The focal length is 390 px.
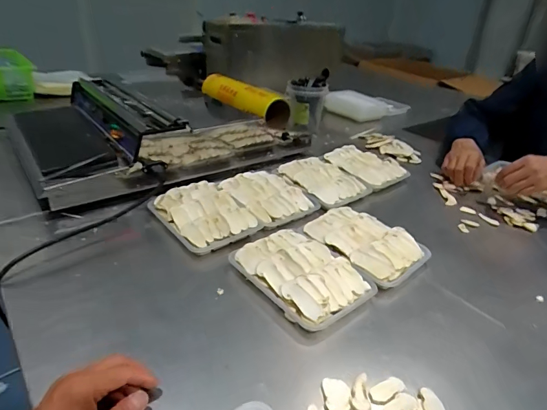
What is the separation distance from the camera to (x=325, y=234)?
61.1 centimetres

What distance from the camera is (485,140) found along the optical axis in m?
1.04

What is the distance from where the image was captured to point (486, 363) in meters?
0.45

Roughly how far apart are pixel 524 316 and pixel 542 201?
42.5 centimetres

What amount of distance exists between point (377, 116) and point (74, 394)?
119.3 cm

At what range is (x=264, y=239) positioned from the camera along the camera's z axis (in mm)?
579

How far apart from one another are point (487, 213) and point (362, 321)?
43.2cm

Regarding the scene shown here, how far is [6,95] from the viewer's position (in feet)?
3.52

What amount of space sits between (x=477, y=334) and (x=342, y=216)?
26.6cm

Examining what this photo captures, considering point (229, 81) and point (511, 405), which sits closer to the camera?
point (511, 405)

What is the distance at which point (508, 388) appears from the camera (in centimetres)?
42.7

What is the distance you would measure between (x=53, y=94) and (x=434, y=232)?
3.713ft

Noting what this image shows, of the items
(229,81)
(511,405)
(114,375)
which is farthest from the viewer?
(229,81)

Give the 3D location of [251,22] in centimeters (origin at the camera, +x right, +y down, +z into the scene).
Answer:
(-7.3, -59.7, 126.1)

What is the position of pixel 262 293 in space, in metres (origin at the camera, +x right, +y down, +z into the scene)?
(-0.014, 0.119, 0.518)

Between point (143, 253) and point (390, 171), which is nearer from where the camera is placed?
point (143, 253)

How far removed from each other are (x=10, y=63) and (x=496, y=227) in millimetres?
1380

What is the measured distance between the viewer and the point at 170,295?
508 millimetres

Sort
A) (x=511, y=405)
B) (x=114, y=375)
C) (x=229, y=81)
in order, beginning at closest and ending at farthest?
(x=114, y=375) → (x=511, y=405) → (x=229, y=81)

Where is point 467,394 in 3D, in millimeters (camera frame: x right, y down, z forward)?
(211, 206, 420)

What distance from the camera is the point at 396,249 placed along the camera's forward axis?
0.59 metres

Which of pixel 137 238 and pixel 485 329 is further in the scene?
pixel 137 238

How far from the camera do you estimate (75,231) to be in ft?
1.98
